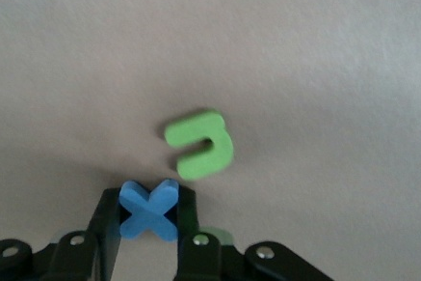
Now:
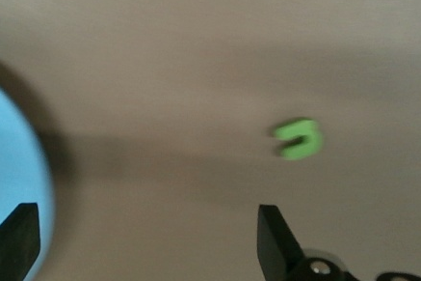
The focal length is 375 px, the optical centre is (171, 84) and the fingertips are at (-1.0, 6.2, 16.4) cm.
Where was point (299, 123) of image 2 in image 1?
[204, 116]
